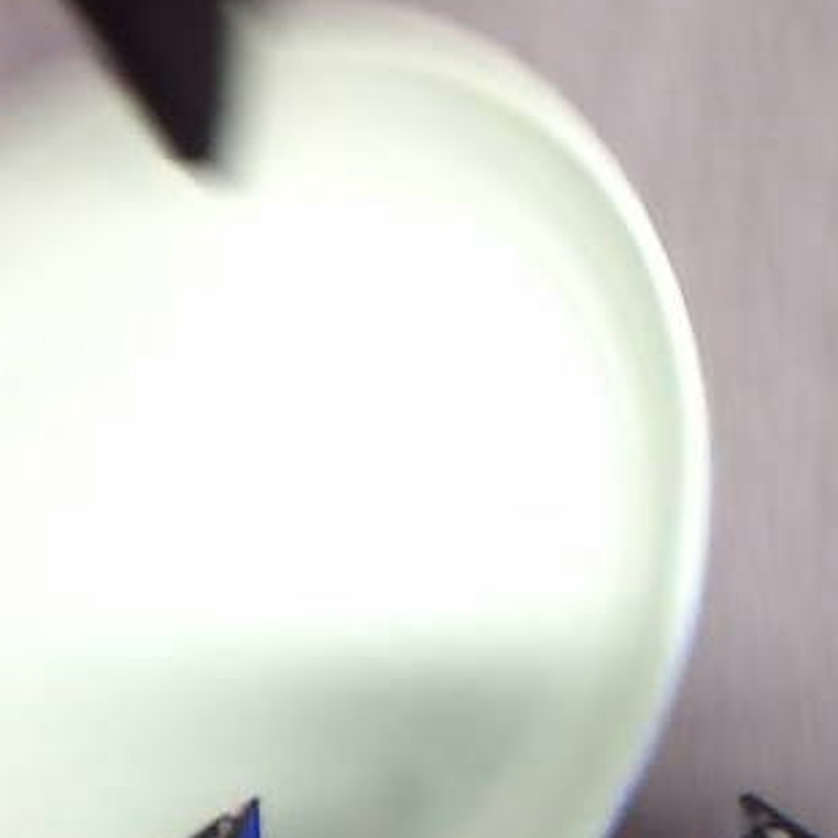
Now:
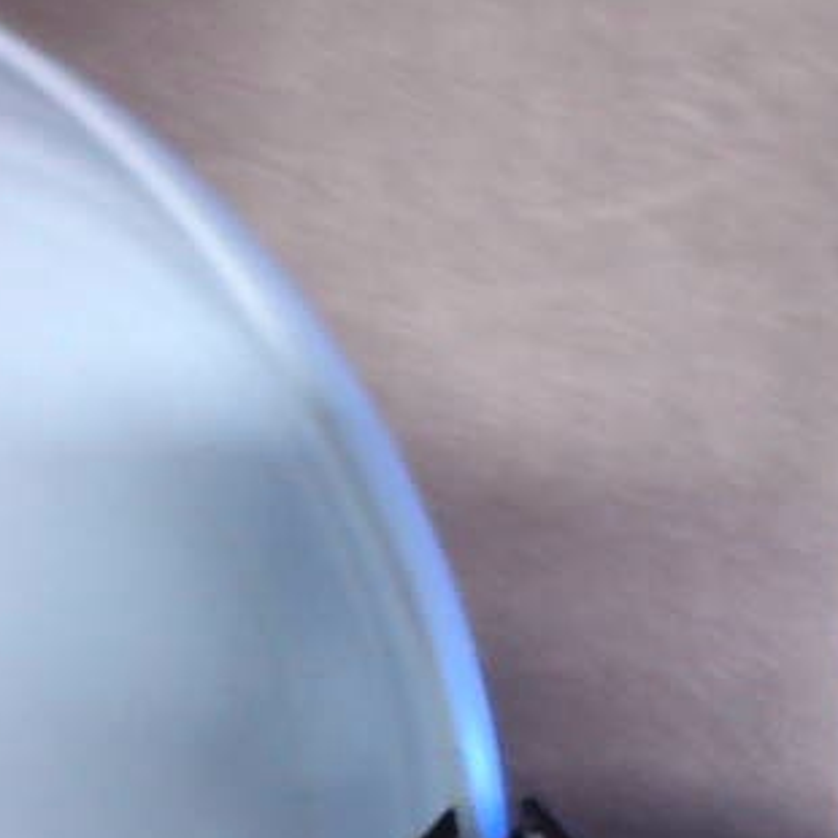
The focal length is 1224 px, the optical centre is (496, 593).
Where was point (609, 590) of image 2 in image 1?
[771, 686]
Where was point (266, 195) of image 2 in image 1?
hidden
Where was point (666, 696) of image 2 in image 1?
[835, 786]
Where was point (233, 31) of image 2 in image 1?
hidden
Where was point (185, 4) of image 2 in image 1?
hidden
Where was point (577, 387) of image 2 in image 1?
[728, 499]
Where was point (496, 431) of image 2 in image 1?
hidden
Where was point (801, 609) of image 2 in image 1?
out of view
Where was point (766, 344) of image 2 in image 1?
out of view
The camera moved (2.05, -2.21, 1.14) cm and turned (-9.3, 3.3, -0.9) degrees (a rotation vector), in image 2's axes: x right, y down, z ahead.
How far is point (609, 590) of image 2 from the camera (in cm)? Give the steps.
In image 1: (771, 686)
Lens distortion: small
With the camera's turn undone = (771, 686) rotated by (9.3, -3.3, 0.9) degrees = (698, 491)
Disparity in y = 491 - 590 = -99 px
Pixels from centre = 491 - 593 = -102 px
Depth = (focal length × move down - pixels from centre × move ahead) / disparity = (1224 × (-2.21) - (-102) × 1.14) / (-99) = (-2705.04 - (-116.28)) / (-99) = -2588.76 / (-99) = 26.1 cm
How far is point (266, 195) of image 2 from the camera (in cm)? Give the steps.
In image 1: hidden, so can't triangulate
Depth by eye ≈ 30.3 cm
